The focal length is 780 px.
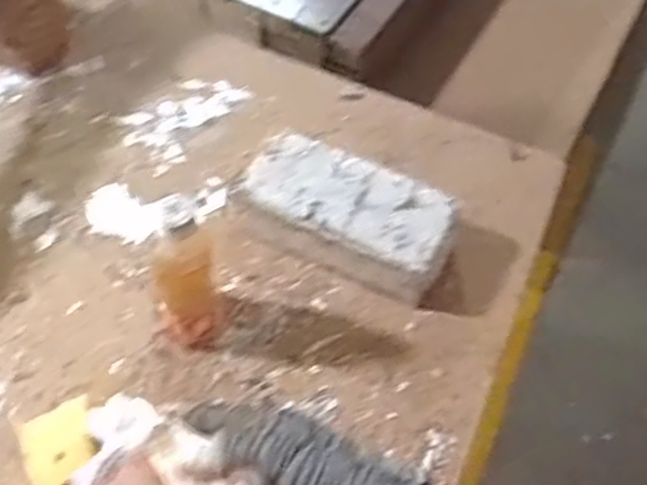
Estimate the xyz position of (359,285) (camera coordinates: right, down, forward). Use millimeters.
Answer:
(35, 42, 769)

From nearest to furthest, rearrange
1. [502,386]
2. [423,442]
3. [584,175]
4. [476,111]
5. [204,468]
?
[204,468]
[423,442]
[502,386]
[584,175]
[476,111]

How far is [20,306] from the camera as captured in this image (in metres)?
0.738

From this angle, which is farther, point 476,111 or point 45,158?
point 476,111

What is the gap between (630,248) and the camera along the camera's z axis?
2.254 m

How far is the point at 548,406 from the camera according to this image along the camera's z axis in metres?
1.797

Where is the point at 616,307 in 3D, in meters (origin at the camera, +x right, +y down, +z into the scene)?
(0.675, 0.151, 1.820)

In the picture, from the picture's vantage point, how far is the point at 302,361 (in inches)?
28.29

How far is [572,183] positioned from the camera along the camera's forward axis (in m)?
2.243

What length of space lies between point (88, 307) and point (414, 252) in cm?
31.1

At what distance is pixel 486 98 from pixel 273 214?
75.65 inches

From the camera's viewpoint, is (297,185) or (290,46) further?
(290,46)

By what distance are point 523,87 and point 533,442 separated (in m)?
1.162

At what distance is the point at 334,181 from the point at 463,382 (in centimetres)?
22.7

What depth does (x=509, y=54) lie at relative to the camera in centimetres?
246.1

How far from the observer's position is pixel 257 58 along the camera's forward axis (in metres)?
0.947

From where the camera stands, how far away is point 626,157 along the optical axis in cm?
231.0

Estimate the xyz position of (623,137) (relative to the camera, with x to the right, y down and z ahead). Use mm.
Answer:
(891, -311, 2339)

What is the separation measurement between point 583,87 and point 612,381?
3.186 ft

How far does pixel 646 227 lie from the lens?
7.421 ft

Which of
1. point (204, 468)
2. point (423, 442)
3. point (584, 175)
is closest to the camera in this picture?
point (204, 468)

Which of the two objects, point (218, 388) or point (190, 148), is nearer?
point (218, 388)

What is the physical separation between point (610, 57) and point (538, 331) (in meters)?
0.985
